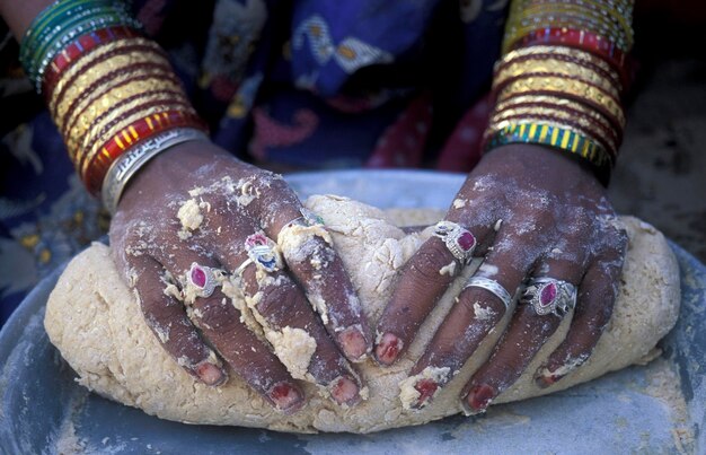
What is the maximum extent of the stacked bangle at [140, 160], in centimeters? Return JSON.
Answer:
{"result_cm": 5.9}
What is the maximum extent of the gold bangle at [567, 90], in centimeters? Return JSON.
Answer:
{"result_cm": 6.6}
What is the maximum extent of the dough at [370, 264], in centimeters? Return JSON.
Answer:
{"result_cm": 32.1}
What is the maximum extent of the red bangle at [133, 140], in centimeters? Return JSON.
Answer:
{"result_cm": 7.0}
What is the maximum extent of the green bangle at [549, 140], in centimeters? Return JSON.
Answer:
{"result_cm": 6.8}
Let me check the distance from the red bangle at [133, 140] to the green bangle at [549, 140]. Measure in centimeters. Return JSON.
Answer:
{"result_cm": 23.1}
